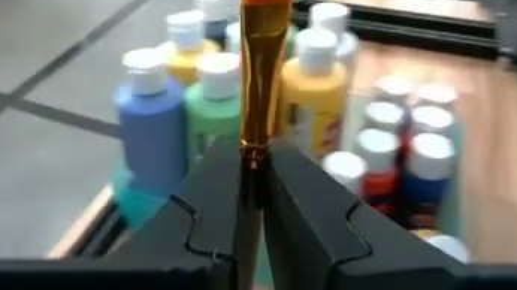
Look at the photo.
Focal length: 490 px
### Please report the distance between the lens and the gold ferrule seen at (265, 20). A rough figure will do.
Approximately 9 centimetres.

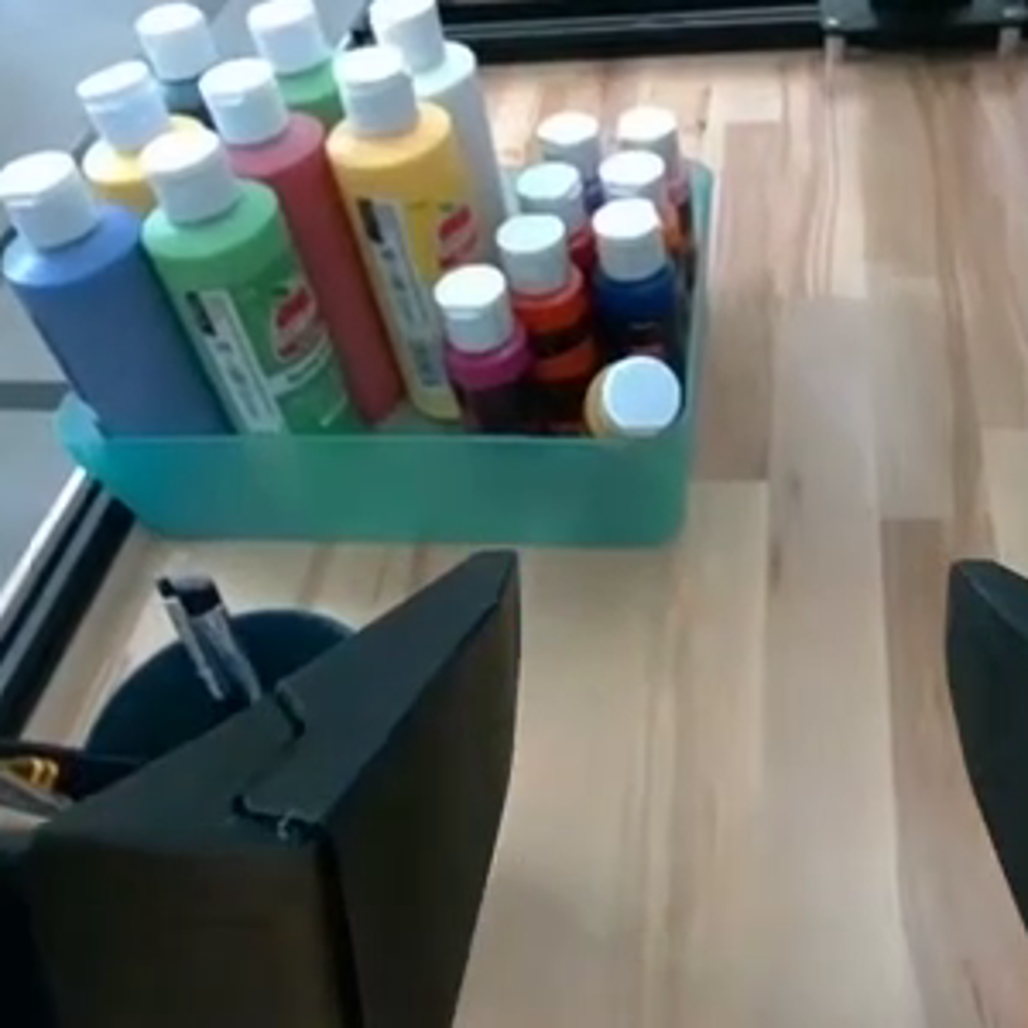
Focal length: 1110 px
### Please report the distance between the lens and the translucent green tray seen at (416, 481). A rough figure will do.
Approximately 43 centimetres.

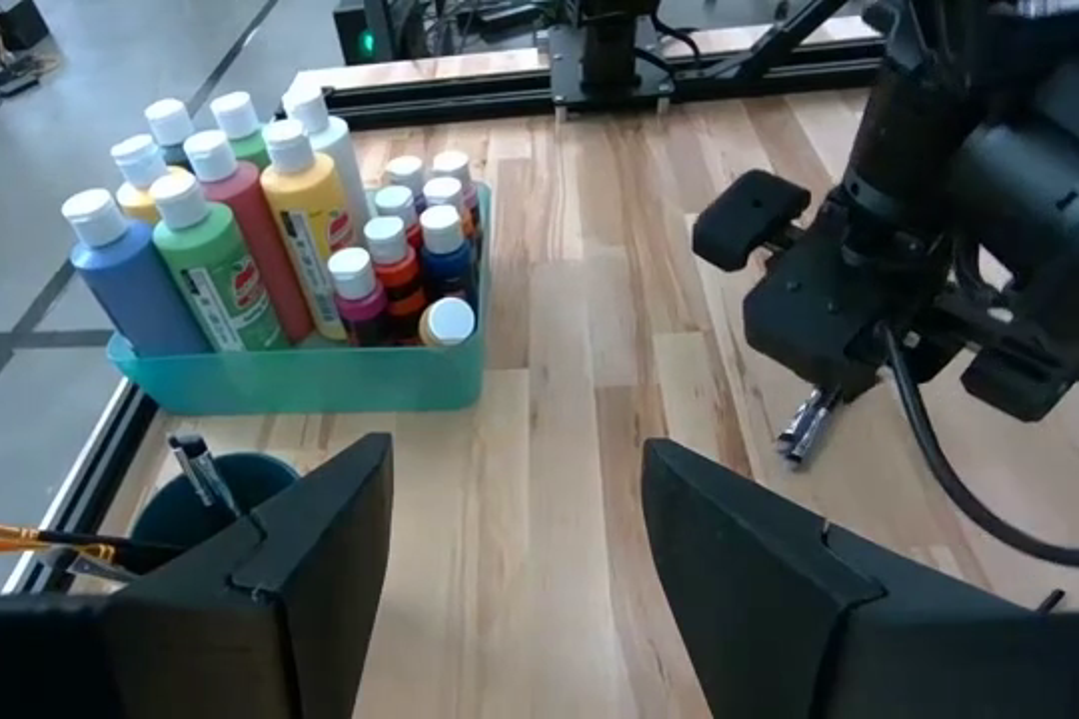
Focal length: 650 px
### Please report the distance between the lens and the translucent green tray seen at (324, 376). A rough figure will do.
Approximately 42 centimetres.

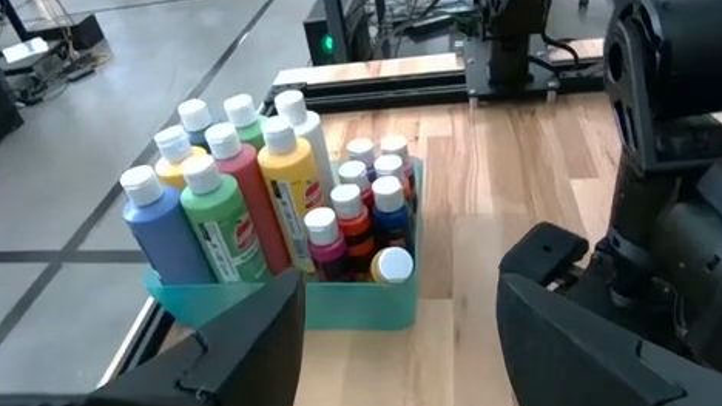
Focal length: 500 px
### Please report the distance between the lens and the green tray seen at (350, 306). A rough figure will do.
Approximately 43 centimetres.

